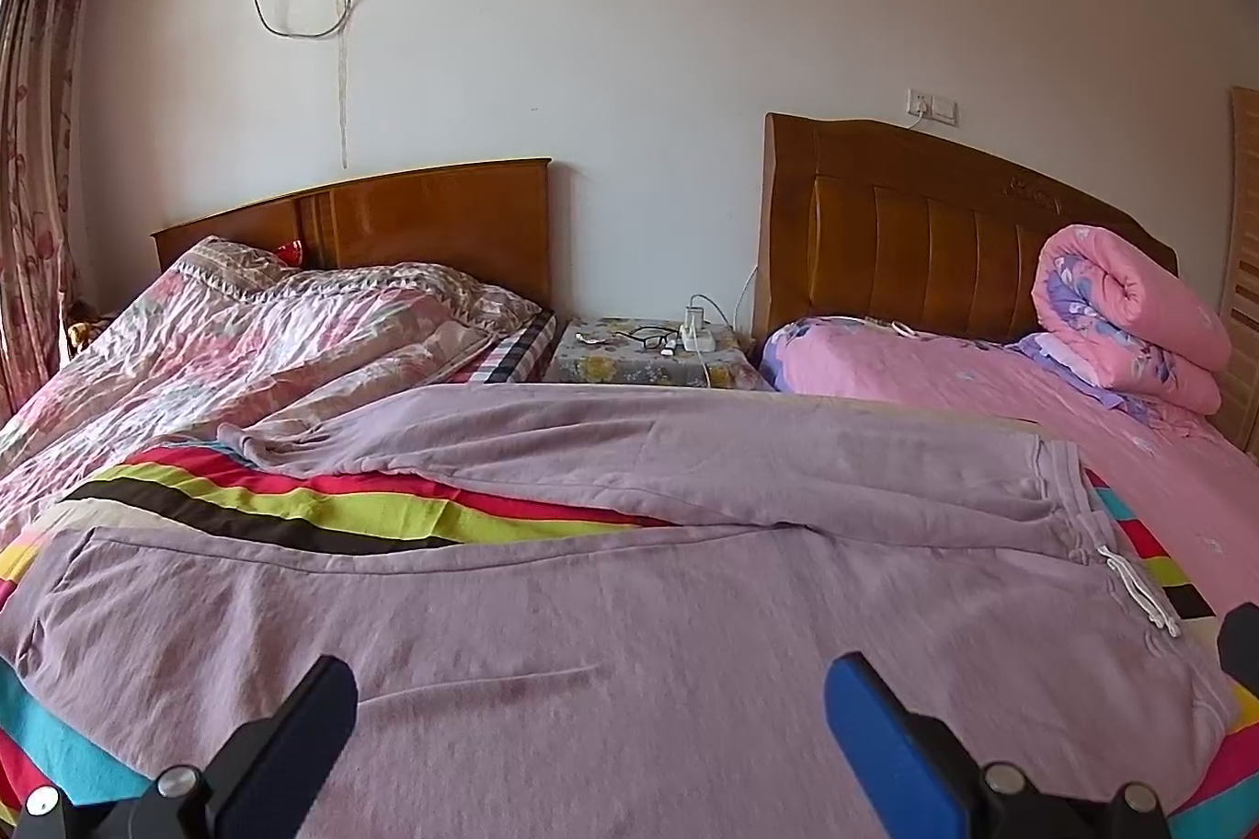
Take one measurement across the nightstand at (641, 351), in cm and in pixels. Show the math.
Real span ≈ 47.4 cm
Edges: (557, 348), (744, 356)
Apparent span = sqrt((744 - 557)^2 + (356 - 348)^2) = 187 px
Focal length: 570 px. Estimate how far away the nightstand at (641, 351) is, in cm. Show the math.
Depth = focal length * real span / apparent span = 570 * 47.4 / 187 = 144.5 cm
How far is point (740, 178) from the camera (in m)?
1.398
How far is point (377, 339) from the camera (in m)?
1.160
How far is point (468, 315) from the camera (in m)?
1.416
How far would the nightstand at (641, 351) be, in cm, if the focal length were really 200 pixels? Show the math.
Depth = focal length * real span / apparent span = 200 * 47.4 / 187 = 50.7 cm
